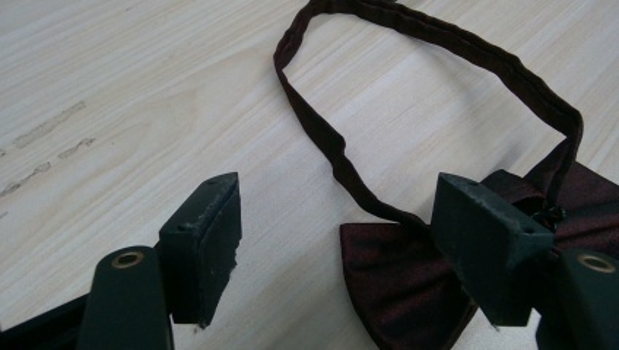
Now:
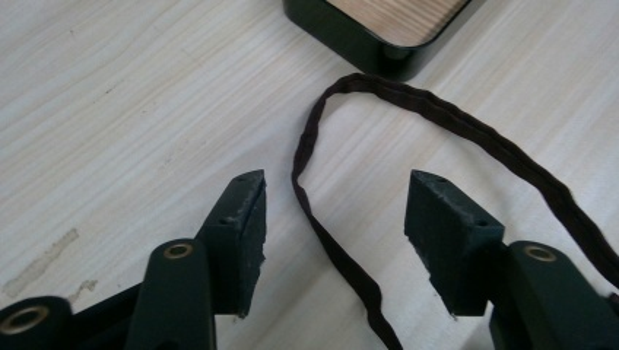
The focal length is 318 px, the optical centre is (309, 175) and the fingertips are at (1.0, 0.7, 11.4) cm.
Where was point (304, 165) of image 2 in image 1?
[288, 61]
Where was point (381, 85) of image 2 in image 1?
[360, 1]
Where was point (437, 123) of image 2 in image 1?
[409, 34]
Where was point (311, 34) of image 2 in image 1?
out of view
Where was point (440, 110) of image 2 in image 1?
[411, 19]
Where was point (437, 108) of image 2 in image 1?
[408, 18]
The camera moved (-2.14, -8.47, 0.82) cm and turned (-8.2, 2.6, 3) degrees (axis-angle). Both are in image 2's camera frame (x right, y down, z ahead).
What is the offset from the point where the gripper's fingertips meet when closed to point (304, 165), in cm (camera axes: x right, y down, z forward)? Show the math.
Match in image 1: (288, 61)
Lens distortion: small
Without the rotation = (288, 61) rotated by (8.2, -2.6, -3) degrees = (264, 8)
Parallax in y = 8 - 165 = -157 px
Pixels from centre = 8 - 175 = -167 px
Depth = (focal length * move down - pixels from centre * move ahead) / parallax = (318 * (-8.47) - (-167) * 0.82) / (-157) = (-2693.46 - (-136.94)) / (-157) = -2556.52 / (-157) = 16.3 cm
Right of the camera = (x - centre x) * depth / focal length = (304 - 309) * 16.3 / 318 = -0.3 cm
Down from the camera = (y - centre y) * depth / focal length = (165 - 175) * 16.3 / 318 = -0.5 cm
Offset = (right, down, depth) - fingertips = (-0.3, -0.5, 16.3) - (1.0, 0.7, 11.4) = (-1.3, -1.2, 4.9) cm
Would closing now pinch that exact spot? no
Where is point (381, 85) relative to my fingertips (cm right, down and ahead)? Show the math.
Match in image 1: (360, 1)
Lens distortion: small
Without the rotation = (360, 1) rotated by (8.2, -2.6, -3) degrees = (338, -65)
Parallax in y = -65 - 85 = -150 px
Pixels from centre = -65 - 175 = -240 px
Depth = (focal length * move down - pixels from centre * move ahead) / parallax = (318 * (-8.47) - (-240) * 0.82) / (-150) = (-2693.46 - (-196.8)) / (-150) = -2496.66 / (-150) = 16.6 cm
Right of the camera = (x - centre x) * depth / focal length = (381 - 309) * 16.6 / 318 = 3.8 cm
Down from the camera = (y - centre y) * depth / focal length = (85 - 175) * 16.6 / 318 = -4.7 cm
Offset = (right, down, depth) - fingertips = (3.8, -4.7, 16.6) - (1.0, 0.7, 11.4) = (2.8, -5.4, 5.2) cm
Would closing now pinch that exact spot? no
